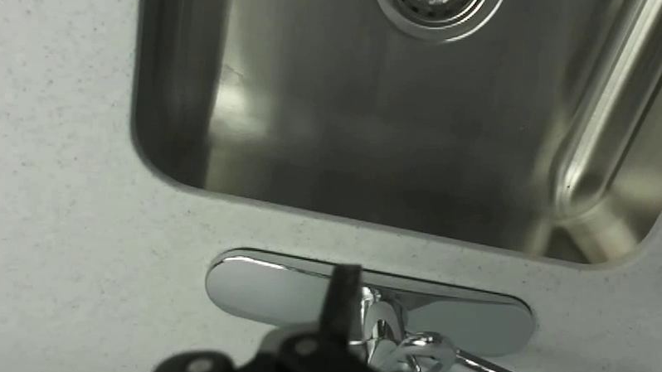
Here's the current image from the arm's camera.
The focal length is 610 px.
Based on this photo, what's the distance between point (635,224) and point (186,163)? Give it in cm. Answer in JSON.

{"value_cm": 36}

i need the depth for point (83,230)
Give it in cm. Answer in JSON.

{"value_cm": 44}

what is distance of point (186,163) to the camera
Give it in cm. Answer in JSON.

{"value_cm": 49}

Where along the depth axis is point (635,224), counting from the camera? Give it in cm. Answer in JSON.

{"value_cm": 47}

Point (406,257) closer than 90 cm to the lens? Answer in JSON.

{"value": true}

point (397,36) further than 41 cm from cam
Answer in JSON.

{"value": true}

